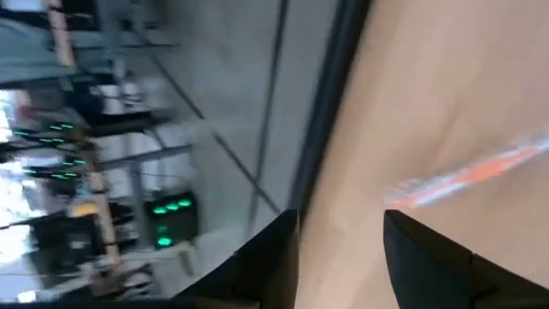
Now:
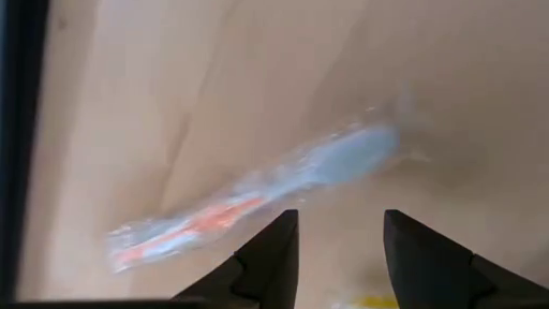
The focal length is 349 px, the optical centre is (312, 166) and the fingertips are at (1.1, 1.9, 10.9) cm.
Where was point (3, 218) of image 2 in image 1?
[309, 180]
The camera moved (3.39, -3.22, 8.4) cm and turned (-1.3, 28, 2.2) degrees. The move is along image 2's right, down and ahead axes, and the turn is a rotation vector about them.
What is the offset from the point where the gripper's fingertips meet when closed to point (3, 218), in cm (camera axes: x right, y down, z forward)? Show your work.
In image 1: (309, 180)
Lens distortion: small
With the camera's turn undone = (309, 180) rotated by (1.3, -28, -2.2) degrees = (123, 177)
Shift in x = 123 - 3 = 120 px
Pixels from centre = 123 - 312 = -189 px
Depth = (focal length * move right - pixels from centre * move ahead) / shift = (349 * 3.39 - (-189) * 8.4) / 120 = (1183.11 - (-1587.6)) / 120 = 2770.71 / 120 = 23.1 cm
Right of the camera ≈ -20.7 cm
Down from the camera ≈ 3.5 cm
From the fingertips = (right, down, depth) - fingertips = (-20.7, 3.5, 23.1) - (1.1, 1.9, 10.9) = (-21.8, 1.6, 12.2) cm
Between the fingers? no
